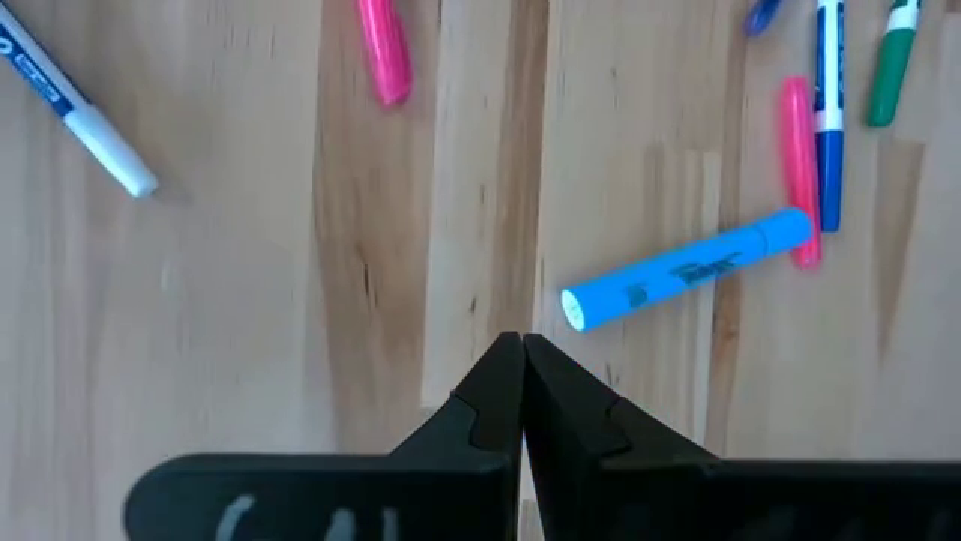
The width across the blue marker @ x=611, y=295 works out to 2 centimeters.
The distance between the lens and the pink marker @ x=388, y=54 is 17 centimeters.
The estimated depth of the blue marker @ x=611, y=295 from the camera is 19 centimeters.
